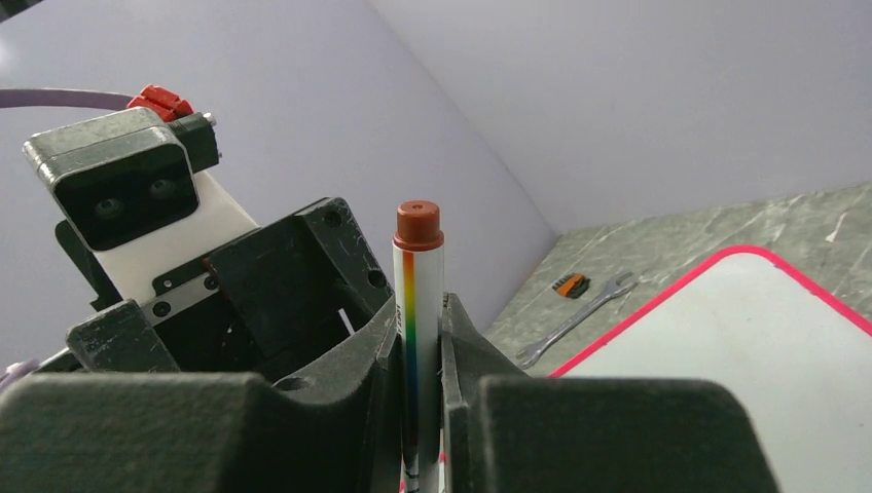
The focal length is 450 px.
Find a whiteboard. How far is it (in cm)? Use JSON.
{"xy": [742, 328], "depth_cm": 28.7}
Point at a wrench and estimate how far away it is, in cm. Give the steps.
Location: (619, 287)
Opposite edges: (523, 358), (633, 274)
Size in the image = sqrt((633 - 523)^2 + (358 - 274)^2) = 138 px
Real size ≈ 21.3 cm
Distance = focal length * real size / size in the image = 450 * 21.3 / 138 = 69.5 cm
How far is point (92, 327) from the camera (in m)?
0.14
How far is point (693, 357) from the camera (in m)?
0.29
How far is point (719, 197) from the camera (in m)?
0.65
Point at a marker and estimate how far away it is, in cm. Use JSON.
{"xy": [419, 238], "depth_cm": 9.0}
